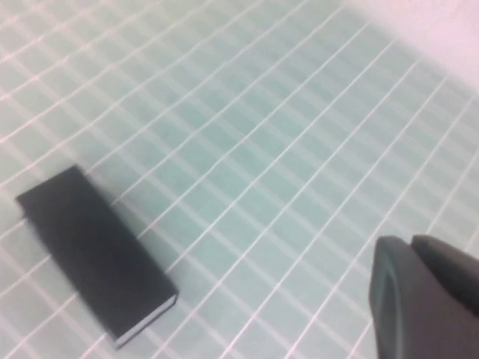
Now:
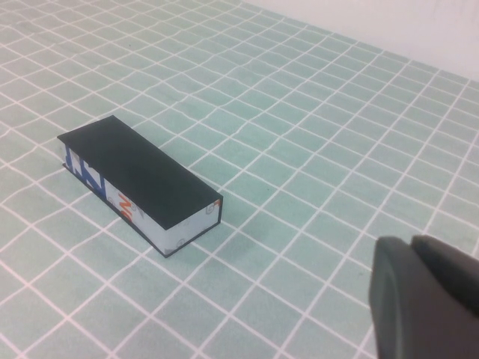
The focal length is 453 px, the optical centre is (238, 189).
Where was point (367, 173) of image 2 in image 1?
[335, 238]
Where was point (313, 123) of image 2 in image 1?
[292, 162]
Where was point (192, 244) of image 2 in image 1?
[145, 331]
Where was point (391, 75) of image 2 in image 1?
[390, 88]
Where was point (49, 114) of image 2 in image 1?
[9, 139]
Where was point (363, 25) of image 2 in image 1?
[371, 17]
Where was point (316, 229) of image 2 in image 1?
[271, 312]
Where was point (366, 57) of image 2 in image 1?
[368, 56]
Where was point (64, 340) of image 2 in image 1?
out of view
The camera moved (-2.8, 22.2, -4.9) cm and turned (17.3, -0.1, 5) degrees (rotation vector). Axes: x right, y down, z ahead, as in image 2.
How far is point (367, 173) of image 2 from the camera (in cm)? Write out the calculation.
Same point in image 1: (335, 238)
Lens distortion: small
With the camera's turn undone = (335, 238) rotated by (-17.3, 0.1, -5) degrees = (354, 376)
Disparity in y = 376 − 173 = 203 px
Pixels from centre = 376 − 189 = 187 px
Depth = (focal length × move down − pixels from centre × move ahead) / disparity = (453 × 22.2 − 187 × (-4.9)) / 203 = (10056.6 − (-916.3)) / 203 = 10972.9 / 203 = 54.1 cm
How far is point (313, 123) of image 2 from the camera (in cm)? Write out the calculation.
Same point in image 1: (292, 162)
Lens distortion: small
With the camera's turn undone = (292, 162) rotated by (-17.3, 0.1, -5) degrees = (298, 296)
Disparity in y = 296 − 123 = 173 px
Pixels from centre = 296 − 189 = 107 px
Depth = (focal length × move down − pixels from centre × move ahead) / disparity = (453 × 22.2 − 107 × (-4.9)) / 173 = (10056.6 − (-524.3)) / 173 = 10580.9 / 173 = 61.2 cm
